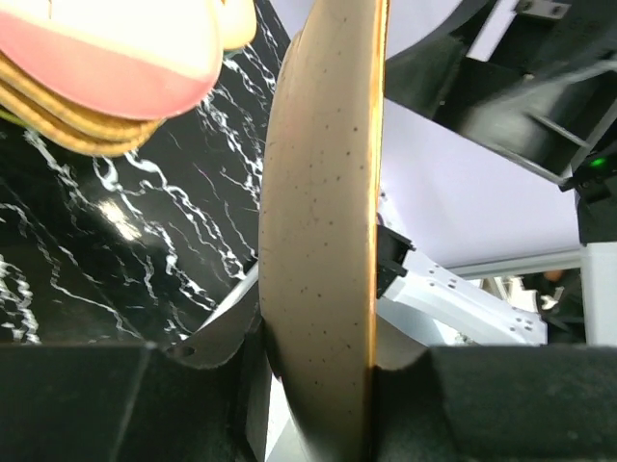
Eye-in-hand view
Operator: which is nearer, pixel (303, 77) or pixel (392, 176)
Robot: Pixel (303, 77).
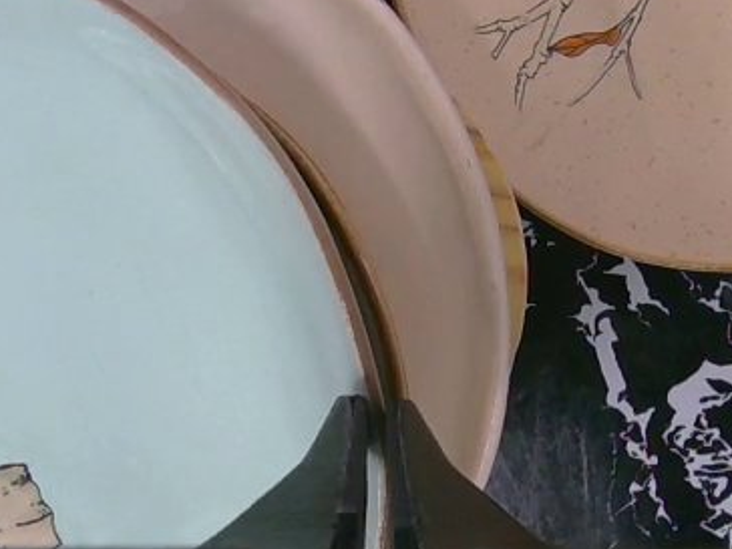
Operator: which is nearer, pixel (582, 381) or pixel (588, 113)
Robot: Pixel (588, 113).
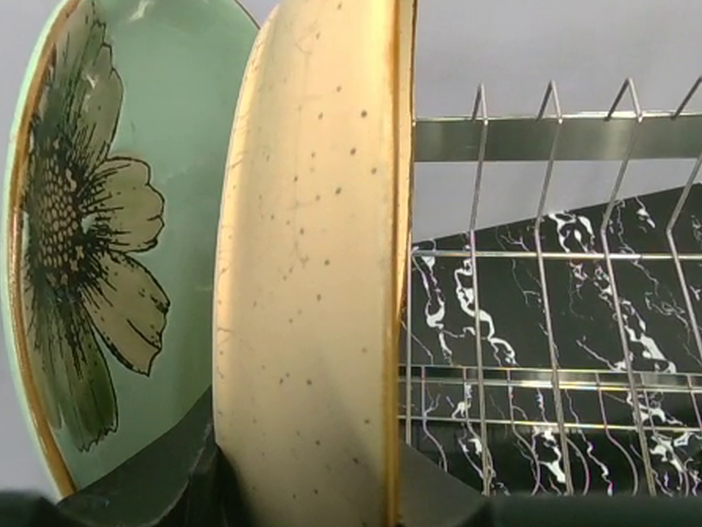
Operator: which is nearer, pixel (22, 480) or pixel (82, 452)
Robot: Pixel (82, 452).
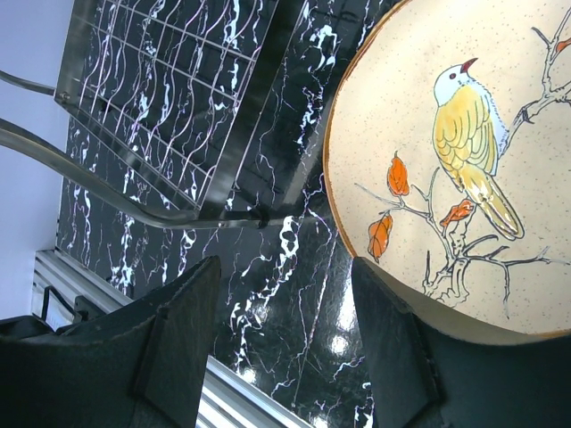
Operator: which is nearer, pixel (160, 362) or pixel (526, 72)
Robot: Pixel (160, 362).
